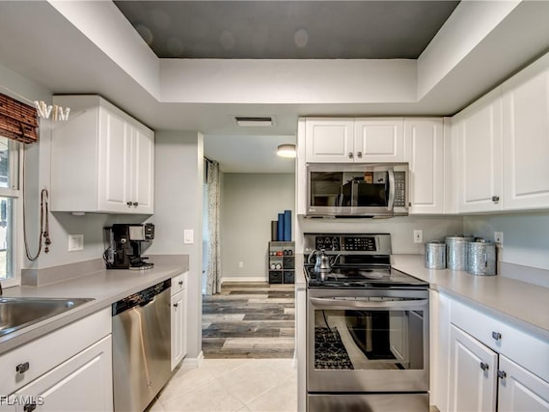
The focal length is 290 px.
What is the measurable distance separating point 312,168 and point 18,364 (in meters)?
1.84

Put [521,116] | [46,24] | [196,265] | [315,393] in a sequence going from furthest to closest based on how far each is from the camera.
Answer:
1. [196,265]
2. [315,393]
3. [521,116]
4. [46,24]

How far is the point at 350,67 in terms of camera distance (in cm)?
196

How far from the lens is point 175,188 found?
103 inches

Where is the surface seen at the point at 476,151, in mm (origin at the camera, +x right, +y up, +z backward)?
(1346, 360, -1889)

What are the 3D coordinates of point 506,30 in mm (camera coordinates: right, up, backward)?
(990, 750, -1205)

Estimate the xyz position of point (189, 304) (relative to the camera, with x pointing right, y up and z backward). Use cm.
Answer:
(-74, -86, -259)

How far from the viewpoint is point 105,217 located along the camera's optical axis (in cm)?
238

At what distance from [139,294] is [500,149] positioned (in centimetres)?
232

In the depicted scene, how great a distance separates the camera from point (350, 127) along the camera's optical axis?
2.22 metres

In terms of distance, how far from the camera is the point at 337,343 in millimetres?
1835

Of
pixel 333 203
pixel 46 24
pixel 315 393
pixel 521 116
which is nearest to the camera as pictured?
pixel 46 24

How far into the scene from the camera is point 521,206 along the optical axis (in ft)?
4.86

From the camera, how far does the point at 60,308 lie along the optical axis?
4.81 feet

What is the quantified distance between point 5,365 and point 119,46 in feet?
4.83

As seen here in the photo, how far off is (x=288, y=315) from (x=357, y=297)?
225 centimetres

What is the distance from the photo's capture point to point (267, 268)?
6.06 metres

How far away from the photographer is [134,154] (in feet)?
7.50

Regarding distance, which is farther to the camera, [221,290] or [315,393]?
[221,290]

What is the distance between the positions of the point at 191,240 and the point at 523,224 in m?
2.45

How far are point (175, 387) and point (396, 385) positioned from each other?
1622 mm

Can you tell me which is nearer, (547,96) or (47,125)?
(547,96)
